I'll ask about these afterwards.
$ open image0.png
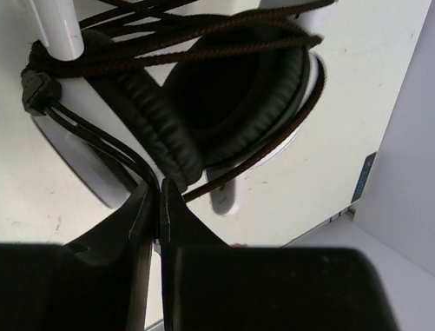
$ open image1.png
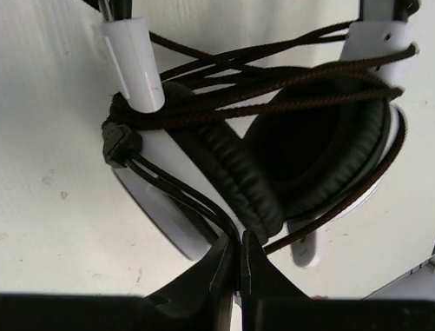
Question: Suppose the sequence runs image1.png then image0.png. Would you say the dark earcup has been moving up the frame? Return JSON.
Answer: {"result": "yes"}

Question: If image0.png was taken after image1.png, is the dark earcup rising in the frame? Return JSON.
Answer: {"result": "yes"}

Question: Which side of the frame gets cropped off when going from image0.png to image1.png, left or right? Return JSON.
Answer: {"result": "right"}

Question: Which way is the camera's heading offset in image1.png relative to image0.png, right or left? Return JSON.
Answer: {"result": "left"}

